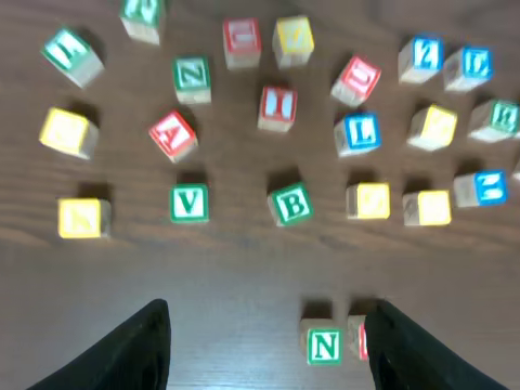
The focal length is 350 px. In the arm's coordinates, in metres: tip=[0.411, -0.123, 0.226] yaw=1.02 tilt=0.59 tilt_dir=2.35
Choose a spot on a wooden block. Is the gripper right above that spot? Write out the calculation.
Wooden block: pixel (83, 212)
Going straight down, the gripper lands at: (224, 261)
Error right in the image ≈ -0.113 m
Error up in the image ≈ 0.039 m
Image right, in the arm's axes = (cos(yaw), sin(yaw)) = (cos(1.02), sin(1.02)) = (0.523, 0.852)
Image up, in the arm's axes = (-sin(yaw), cos(yaw)) = (-0.852, 0.523)
Move = error right × image right + error up × image up = -0.113 × (0.523, 0.852) + 0.039 × (-0.852, 0.523) = (-0.092, -0.076) m
Goal = tip + move = (0.411, -0.123) + (-0.092, -0.076) = (0.319, -0.199) m
Length of the move = √((-0.092)² + (-0.076)²) = 0.119 m
Lined up (within 0.02 m)? 0.119 ≥ 0.02, so no
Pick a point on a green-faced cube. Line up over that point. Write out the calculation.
Green-faced cube: pixel (66, 50)
Going straight down, the gripper lands at: (224, 261)
Error right in the image ≈ -0.135 m
Error up in the image ≈ 0.174 m
Image right, in the arm's axes = (cos(yaw), sin(yaw)) = (cos(1.02), sin(1.02)) = (0.523, 0.852)
Image up, in the arm's axes = (-sin(yaw), cos(yaw)) = (-0.852, 0.523)
Move = error right × image right + error up × image up = -0.135 × (0.523, 0.852) + 0.174 × (-0.852, 0.523) = (-0.219, -0.024) m
Goal = tip + move = (0.411, -0.123) + (-0.219, -0.024) = (0.192, -0.147) m
Length of the move = √((-0.219)² + (-0.024)²) = 0.220 m
Lined up before moving (within 0.02 m)? 0.220 ≥ 0.02, so no
